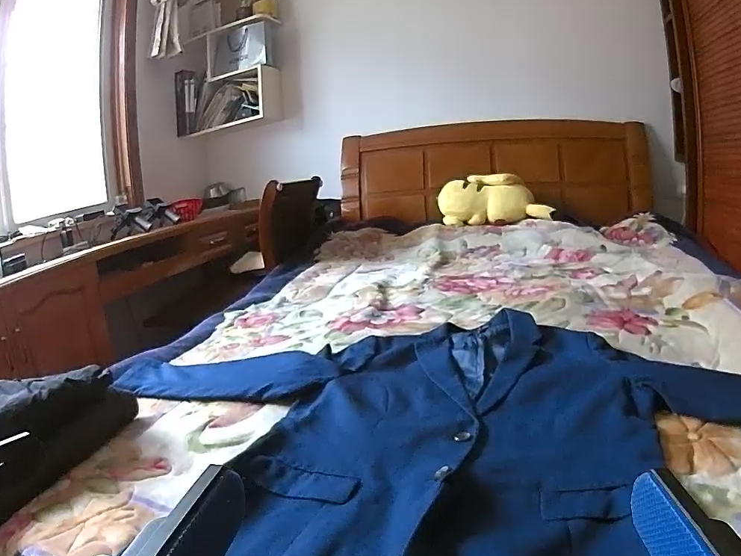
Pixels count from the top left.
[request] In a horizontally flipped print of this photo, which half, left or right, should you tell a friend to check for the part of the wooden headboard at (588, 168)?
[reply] left
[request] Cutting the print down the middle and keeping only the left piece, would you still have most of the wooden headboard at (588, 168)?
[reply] no
